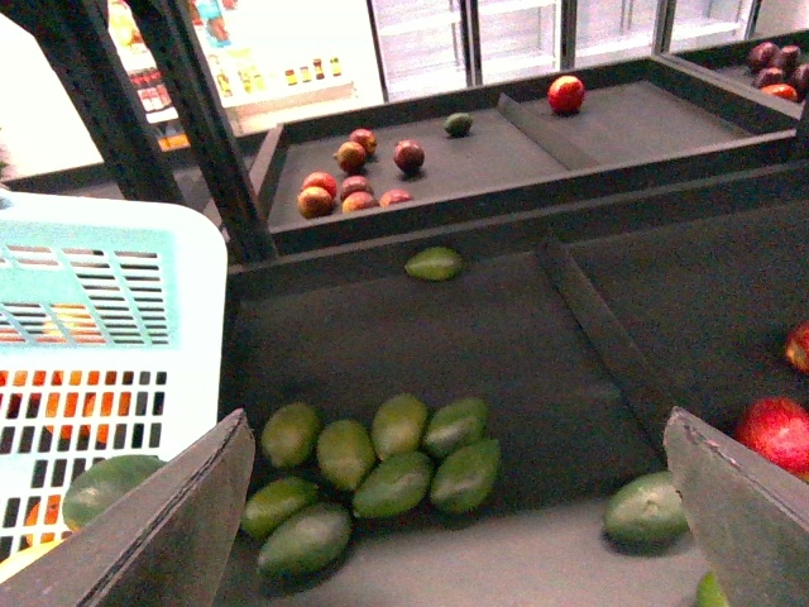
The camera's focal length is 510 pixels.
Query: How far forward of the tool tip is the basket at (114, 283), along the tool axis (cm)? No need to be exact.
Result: The basket at (114, 283) is 25 cm ahead.
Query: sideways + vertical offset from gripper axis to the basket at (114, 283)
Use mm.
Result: Move 223 mm left and 98 mm down.
